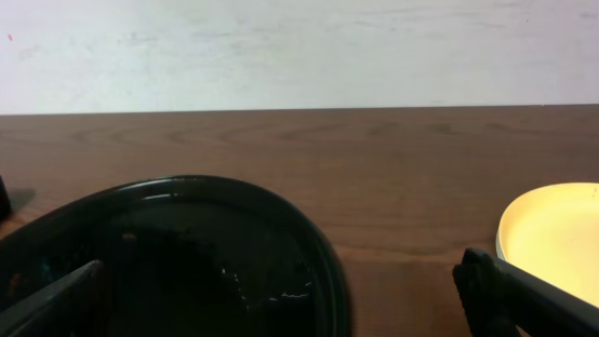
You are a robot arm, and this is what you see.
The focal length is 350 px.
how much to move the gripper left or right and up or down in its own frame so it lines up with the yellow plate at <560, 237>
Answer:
right by 25.4cm, down by 12.4cm
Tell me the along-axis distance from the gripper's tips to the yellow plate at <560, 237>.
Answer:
~18.2cm
